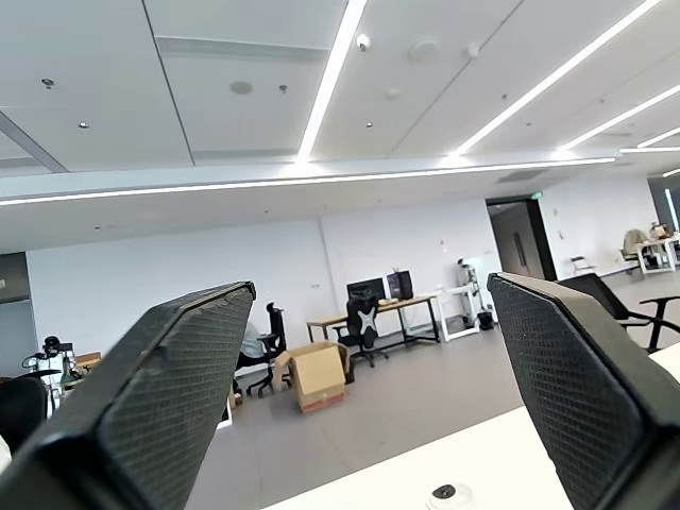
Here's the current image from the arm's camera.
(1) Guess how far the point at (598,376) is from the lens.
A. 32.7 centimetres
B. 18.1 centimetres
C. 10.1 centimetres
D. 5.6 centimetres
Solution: D.
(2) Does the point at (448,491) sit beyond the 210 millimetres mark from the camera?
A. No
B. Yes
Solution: B.
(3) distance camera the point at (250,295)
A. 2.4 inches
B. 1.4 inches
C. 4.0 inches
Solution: C.
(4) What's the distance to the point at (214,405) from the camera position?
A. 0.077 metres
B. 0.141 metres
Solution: A.
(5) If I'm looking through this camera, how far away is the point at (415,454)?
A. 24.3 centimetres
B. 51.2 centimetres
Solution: B.
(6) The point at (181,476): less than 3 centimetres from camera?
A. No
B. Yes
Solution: A.
